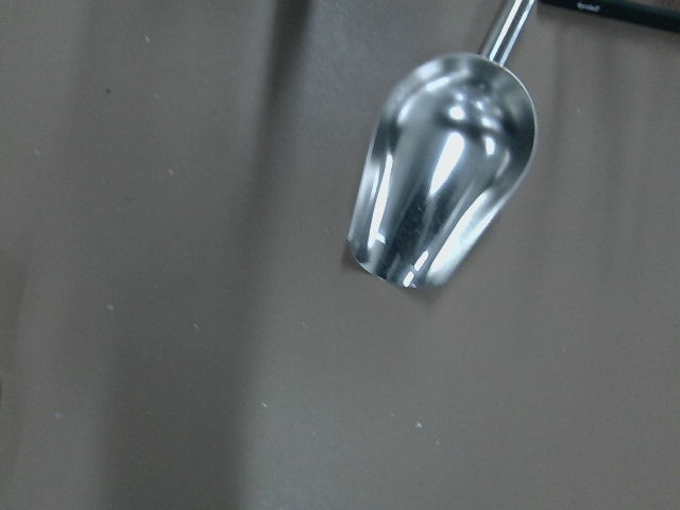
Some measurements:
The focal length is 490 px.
Q: From this vantage point, how far off is point (407, 304)?
A: approximately 33.1cm
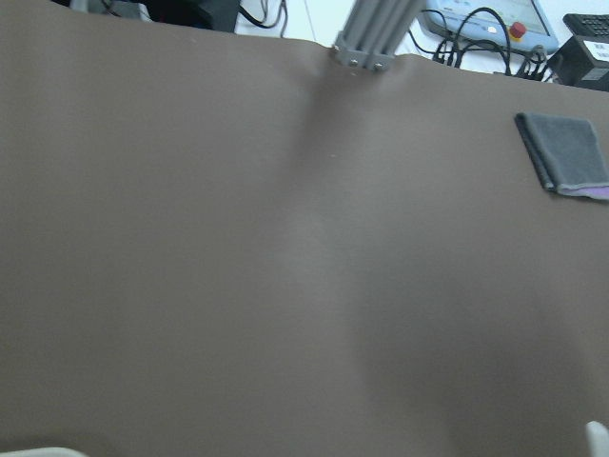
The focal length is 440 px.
Q: From this vantage point, how far off is point (480, 117)?
A: approximately 56.3cm
